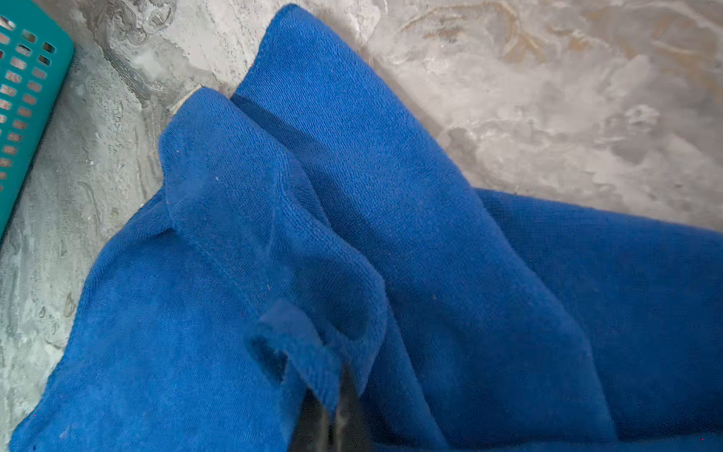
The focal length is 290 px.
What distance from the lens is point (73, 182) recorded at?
7.95 inches

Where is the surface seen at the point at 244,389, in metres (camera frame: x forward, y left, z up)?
(0.137, 0.058, -0.075)

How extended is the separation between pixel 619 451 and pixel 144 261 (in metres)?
0.219

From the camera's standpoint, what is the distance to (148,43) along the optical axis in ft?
0.643

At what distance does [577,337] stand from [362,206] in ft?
0.270

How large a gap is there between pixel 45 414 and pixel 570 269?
0.308 meters

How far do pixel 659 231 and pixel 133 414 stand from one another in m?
0.253

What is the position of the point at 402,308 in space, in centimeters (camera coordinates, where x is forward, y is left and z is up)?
(11.7, -1.5, -3.1)

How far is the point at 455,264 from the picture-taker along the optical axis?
11.1 cm

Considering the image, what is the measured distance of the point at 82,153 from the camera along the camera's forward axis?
203mm

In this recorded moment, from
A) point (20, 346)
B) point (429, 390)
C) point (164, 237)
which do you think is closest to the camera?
point (429, 390)

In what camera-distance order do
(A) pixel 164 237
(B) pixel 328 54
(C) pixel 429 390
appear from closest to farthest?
(C) pixel 429 390 → (B) pixel 328 54 → (A) pixel 164 237

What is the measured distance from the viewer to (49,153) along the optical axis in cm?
21.6

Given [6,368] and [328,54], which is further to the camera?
[6,368]

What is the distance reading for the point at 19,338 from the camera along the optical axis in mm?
199

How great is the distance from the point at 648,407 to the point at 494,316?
4.8 centimetres

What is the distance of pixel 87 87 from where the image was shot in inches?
8.31

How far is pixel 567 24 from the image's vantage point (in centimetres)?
12.5

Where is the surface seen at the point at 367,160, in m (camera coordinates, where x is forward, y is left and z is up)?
(0.129, -0.002, 0.028)

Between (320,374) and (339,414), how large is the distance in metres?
0.010

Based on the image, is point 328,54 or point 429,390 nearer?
point 429,390

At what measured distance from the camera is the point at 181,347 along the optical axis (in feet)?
0.487

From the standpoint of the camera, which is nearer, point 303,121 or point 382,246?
point 382,246
